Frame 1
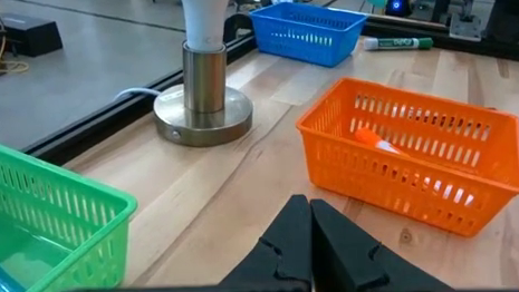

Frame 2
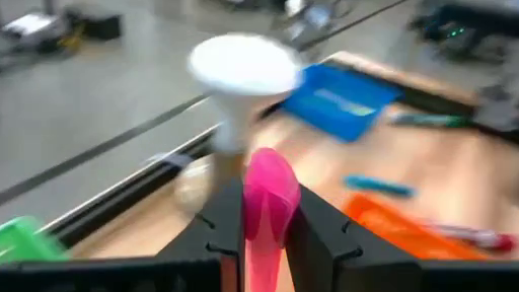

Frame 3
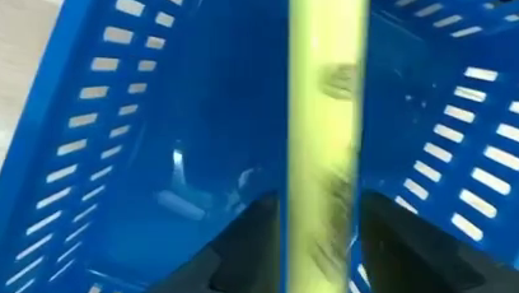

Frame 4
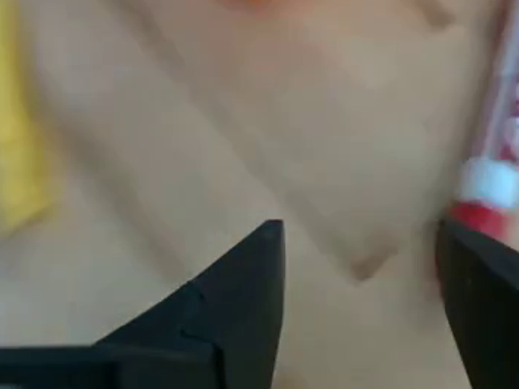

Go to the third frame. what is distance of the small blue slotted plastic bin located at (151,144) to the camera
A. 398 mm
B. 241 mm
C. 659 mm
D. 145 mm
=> D.
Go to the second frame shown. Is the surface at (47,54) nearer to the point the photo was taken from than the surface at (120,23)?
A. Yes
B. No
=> A.
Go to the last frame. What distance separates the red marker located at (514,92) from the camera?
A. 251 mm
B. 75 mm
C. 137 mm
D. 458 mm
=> C.
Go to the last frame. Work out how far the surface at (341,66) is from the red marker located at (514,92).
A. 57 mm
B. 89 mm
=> A.
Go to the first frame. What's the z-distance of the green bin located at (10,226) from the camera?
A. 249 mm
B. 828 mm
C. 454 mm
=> A.
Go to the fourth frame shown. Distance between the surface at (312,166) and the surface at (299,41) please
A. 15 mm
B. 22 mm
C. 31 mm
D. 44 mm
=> D.
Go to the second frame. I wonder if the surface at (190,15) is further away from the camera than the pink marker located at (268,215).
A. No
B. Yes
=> B.
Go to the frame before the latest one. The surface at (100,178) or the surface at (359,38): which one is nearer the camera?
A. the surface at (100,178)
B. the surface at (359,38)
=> B.
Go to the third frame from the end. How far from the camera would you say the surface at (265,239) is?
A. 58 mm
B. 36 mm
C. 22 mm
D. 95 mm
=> D.
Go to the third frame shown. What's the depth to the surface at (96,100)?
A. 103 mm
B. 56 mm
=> A.
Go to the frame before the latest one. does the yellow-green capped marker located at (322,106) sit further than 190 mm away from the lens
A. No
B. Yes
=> A.
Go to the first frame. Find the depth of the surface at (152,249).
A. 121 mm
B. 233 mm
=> B.
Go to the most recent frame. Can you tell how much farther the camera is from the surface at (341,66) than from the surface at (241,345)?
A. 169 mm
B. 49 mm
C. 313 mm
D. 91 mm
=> D.
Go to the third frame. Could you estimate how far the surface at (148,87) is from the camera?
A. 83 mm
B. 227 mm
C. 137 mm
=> C.
